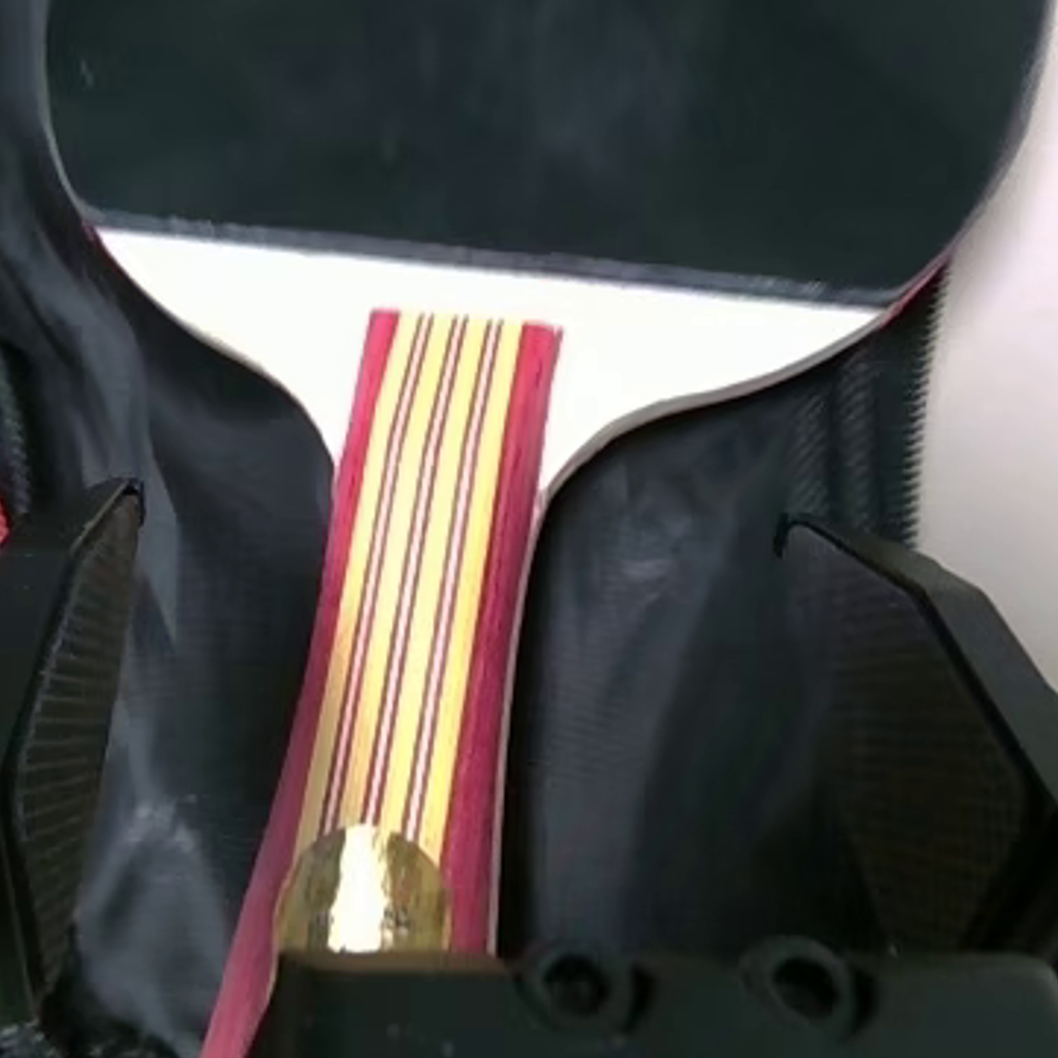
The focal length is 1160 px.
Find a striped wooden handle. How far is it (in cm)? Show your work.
Position in the image: (388, 810)
Opposite edges: (298, 710), (498, 756)
Size in pixels = sqrt((498 - 298)^2 + (756 - 710)^2) = 205 px
True size: about 2.7 cm
Distance = focal length * true size / size in pixels = 1160 * 2.7 / 205 = 15.3 cm
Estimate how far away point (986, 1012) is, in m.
0.064
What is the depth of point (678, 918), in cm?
15.3
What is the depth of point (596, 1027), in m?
0.061
